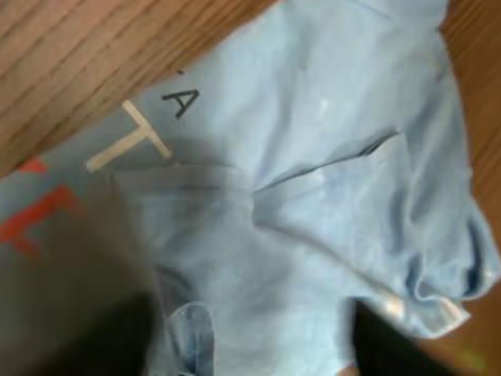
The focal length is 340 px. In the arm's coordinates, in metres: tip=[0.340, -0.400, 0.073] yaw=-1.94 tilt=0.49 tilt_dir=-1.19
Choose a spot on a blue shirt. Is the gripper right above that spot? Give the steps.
Blue shirt: pixel (338, 124)
Going straight down, the gripper lands at: (207, 253)
Offset right in the picture: about 0.070 m
Offset up in the picture: about 0.056 m
Picture right, in the arm's axes = (cos(yaw), sin(yaw)) = (cos(-1.94), sin(-1.94)) = (-0.361, -0.933)
Picture up, in the arm's axes = (-sin(yaw), cos(yaw)) = (0.933, -0.361)
Move = offset right * picture right + offset up * picture up = 0.070 * (-0.361, -0.933) + 0.056 * (0.933, -0.361) = (0.027, -0.086) m
Goal = tip + move = (0.340, -0.400) + (0.027, -0.086) = (0.367, -0.486) m
Distance to move = sqrt(0.027^2 + (-0.086)^2) = 0.090 m
Lined up (within 0.02 m)? 0.090 >= 0.02, so no
